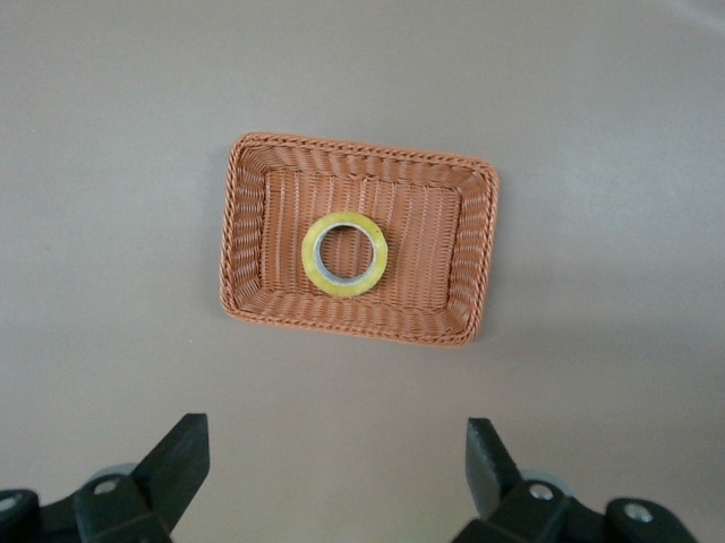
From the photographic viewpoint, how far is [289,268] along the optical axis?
2.075 feet

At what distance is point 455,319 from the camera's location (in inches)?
23.70

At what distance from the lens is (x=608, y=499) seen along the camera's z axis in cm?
65.7

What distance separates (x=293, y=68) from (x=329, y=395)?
47.0 centimetres

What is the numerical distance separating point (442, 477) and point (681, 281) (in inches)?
17.71

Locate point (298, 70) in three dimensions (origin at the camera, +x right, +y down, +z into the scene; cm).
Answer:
(-9.3, -28.4, 60.2)

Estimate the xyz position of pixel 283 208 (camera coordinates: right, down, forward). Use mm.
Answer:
(-116, -96, 622)

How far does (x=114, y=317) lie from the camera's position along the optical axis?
0.651 m

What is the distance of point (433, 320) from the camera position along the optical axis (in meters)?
0.612

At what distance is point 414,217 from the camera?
616 mm

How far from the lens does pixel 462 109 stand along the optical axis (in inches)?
23.67

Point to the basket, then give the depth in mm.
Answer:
(360,148), 555 mm

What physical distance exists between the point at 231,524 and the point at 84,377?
12.68 inches

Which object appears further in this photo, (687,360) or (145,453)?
(145,453)

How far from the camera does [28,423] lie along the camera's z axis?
675 mm

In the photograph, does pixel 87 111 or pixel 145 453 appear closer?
pixel 87 111

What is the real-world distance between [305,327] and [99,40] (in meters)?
0.493

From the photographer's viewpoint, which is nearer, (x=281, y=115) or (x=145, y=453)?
(x=281, y=115)
